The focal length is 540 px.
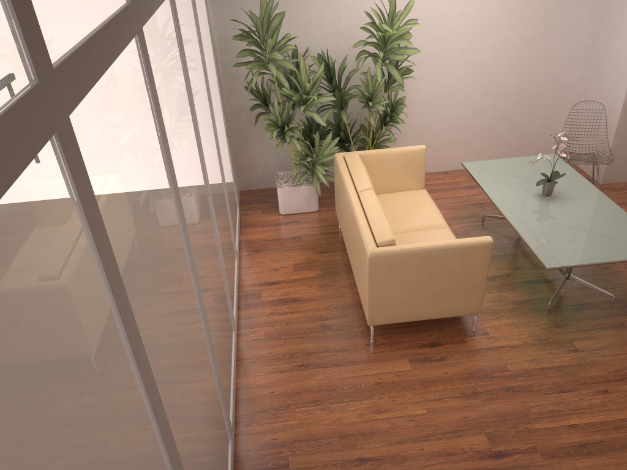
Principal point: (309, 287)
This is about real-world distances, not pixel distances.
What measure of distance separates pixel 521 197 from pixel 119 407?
412 centimetres

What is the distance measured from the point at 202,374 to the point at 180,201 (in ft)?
2.67

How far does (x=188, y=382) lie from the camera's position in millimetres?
2198

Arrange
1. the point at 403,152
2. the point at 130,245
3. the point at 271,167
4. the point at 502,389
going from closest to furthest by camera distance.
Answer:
1. the point at 130,245
2. the point at 502,389
3. the point at 403,152
4. the point at 271,167

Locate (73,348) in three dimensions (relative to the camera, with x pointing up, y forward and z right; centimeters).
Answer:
(-12, 110, -48)

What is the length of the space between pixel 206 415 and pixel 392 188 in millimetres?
3321

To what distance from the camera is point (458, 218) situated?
18.1 ft

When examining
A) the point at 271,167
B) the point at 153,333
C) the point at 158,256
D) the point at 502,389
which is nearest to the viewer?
the point at 153,333

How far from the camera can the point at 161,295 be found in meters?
1.89

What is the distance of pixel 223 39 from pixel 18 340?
518 cm

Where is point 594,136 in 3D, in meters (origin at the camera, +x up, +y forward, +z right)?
(1.66, 5.94, 3.13)

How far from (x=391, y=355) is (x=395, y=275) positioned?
619mm

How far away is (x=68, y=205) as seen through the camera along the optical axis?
115 centimetres

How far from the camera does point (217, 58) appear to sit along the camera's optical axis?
16.9 ft

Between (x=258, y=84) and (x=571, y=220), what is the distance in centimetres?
336

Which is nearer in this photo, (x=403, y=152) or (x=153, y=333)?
(x=153, y=333)

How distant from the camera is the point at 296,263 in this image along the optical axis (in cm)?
501

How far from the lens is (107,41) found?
60.4 inches

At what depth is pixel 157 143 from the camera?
6.87 feet

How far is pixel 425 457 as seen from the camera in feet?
10.6

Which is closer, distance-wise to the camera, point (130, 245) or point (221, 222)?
point (130, 245)

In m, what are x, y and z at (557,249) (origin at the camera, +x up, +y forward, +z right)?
(0.27, 3.92, 1.80)

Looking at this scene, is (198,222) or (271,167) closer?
(198,222)
